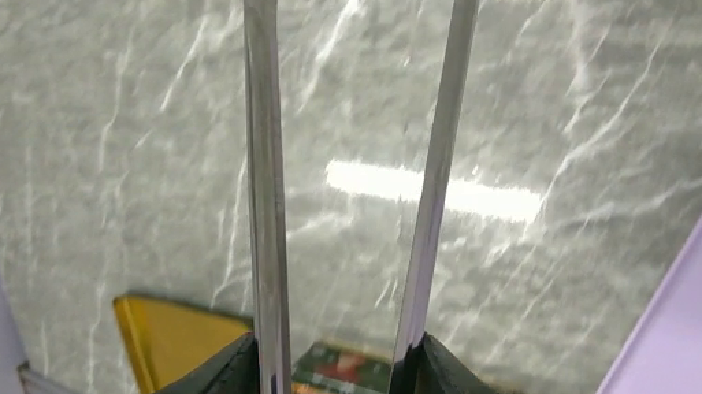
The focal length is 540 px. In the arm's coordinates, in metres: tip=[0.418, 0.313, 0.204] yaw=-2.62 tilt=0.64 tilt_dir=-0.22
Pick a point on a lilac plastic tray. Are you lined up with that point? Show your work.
Lilac plastic tray: at (697, 368)
Spot straight below the gripper: (513, 177)
Gap right in the image ≈ 0.112 m
Gap up in the image ≈ -0.092 m
Image right, in the arm's axes = (cos(yaw), sin(yaw)) = (cos(-2.62), sin(-2.62)) = (-0.867, -0.498)
Image up, in the arm's axes = (-sin(yaw), cos(yaw)) = (0.498, -0.867)
Move = gap right · image right + gap up · image up = 0.112 · (-0.867, -0.498) + (-0.092) · (0.498, -0.867) = (-0.143, 0.024) m
New position = tip + move = (0.418, 0.313) + (-0.143, 0.024) = (0.275, 0.337) m
Distance to move = √((-0.143)² + 0.024²) = 0.145 m
Lined up (within 0.02 m)? 0.145 ≥ 0.02, so no
